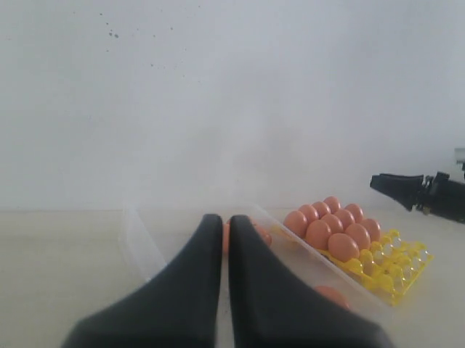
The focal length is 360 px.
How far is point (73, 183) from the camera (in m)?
0.626
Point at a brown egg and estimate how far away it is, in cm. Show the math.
Pixel: (343, 246)
Opposite edges: (338, 233), (347, 260)
Size in pixels = √((347 - 338)² + (260 - 233)²) = 28 px
Physical size ≈ 4.6 cm
Depth = focal length × physical size / size in pixels = 360 × 4.6 / 28 = 59.1 cm
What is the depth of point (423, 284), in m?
0.599
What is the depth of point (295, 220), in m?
0.650
